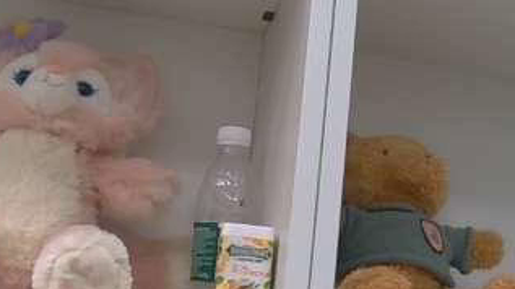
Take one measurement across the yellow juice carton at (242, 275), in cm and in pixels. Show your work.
True size ≈ 4.2 cm
Opposite edges: (217, 273), (272, 278)
Size in pixels = √((272 - 217)² + (278 - 273)²) = 55 px
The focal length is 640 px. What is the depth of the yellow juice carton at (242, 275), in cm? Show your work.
Depth = focal length × true size / size in pixels = 640 × 4.2 / 55 = 48.9 cm
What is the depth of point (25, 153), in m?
0.549
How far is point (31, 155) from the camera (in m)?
0.549
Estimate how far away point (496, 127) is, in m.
0.778
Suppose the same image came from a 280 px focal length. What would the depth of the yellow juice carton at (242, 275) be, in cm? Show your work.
Depth = focal length × true size / size in pixels = 280 × 4.2 / 55 = 21.4 cm
